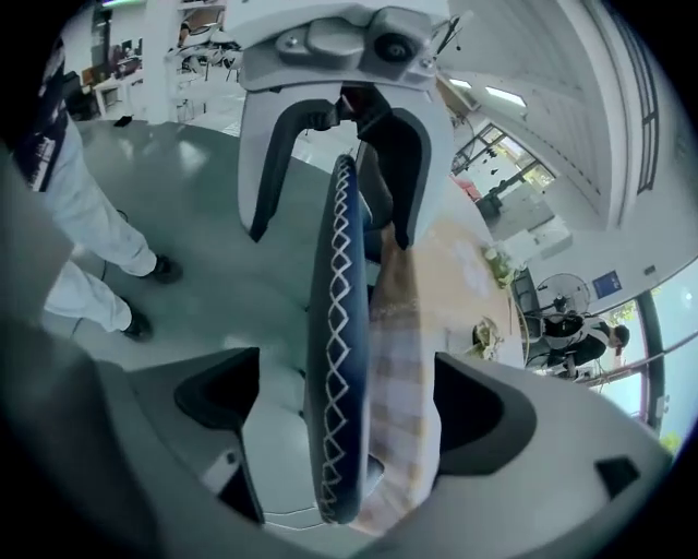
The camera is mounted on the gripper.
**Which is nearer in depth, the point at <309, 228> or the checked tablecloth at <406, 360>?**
The checked tablecloth at <406, 360>.

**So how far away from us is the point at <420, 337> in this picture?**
0.207 m.

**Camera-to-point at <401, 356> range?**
0.217 m.

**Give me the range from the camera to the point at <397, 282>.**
0.291 m.

